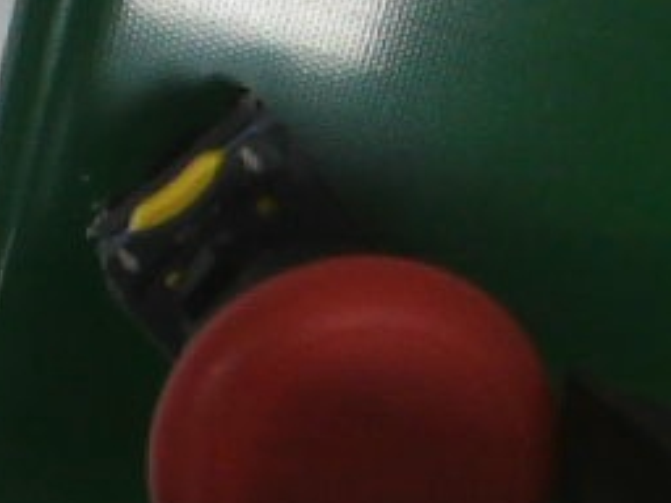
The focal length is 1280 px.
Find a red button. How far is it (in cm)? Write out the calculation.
Position in the image: (352, 430)
Edges: (150, 451), (551, 451)
Span in pixels = 551 - 150 = 401 px
Real span: about 3.7 cm
Distance from the camera = focal length * real span / span in pixels = 1280 * 3.7 / 401 = 11.8 cm
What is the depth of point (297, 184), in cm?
17.7
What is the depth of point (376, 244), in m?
0.192
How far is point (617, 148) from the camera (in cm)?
19.3
